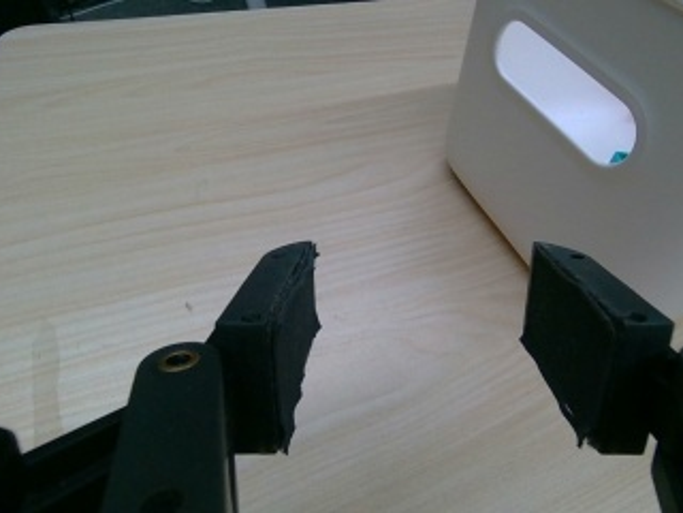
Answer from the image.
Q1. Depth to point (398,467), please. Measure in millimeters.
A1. 185

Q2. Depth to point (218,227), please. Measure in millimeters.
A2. 260

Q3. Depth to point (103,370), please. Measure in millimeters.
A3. 207

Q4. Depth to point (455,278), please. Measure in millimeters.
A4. 244

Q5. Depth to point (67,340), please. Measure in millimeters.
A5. 215

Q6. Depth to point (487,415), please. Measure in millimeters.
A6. 199

